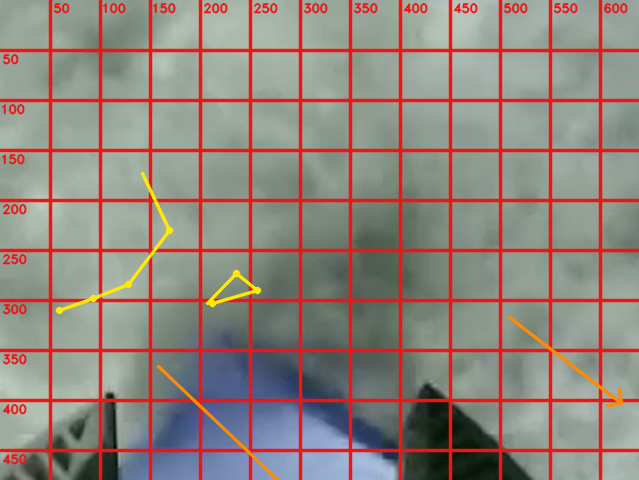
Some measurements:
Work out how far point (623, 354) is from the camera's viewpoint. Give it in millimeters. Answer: 133 mm
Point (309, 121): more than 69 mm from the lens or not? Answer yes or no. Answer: yes
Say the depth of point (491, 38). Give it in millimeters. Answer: 117 mm
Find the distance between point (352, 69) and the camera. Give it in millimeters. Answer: 117 mm
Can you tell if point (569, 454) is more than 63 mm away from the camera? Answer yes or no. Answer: yes
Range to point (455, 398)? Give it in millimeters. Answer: 132 mm
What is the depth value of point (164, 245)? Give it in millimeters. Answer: 121 mm
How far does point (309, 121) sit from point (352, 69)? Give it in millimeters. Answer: 8 mm
